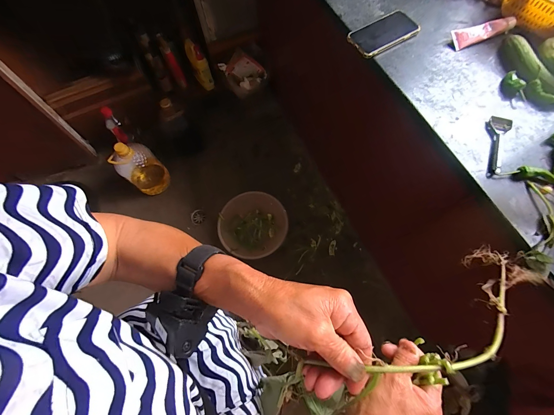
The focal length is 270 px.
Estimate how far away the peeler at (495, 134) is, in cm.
48.6
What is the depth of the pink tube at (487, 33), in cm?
57.4
